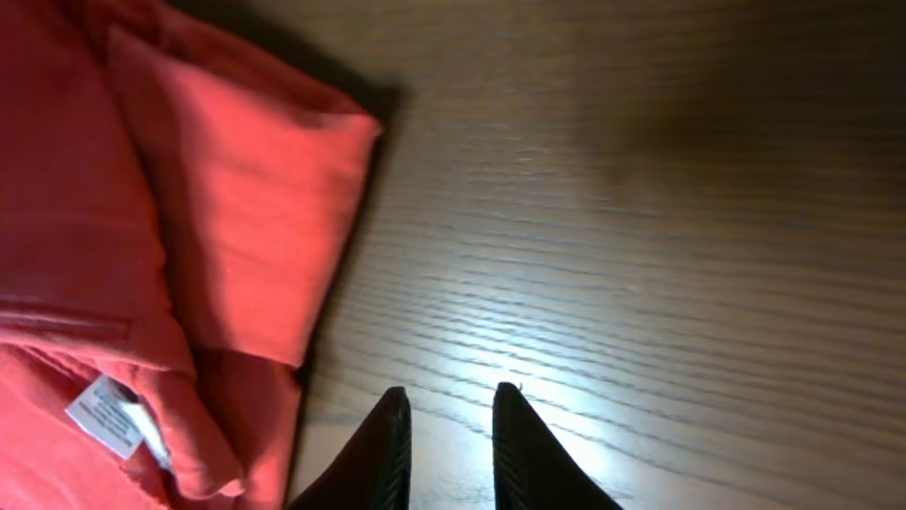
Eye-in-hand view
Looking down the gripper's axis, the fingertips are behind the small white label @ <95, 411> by 7.2 cm.
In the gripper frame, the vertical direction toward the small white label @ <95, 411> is down.
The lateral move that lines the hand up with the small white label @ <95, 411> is 14.8 cm to the left.
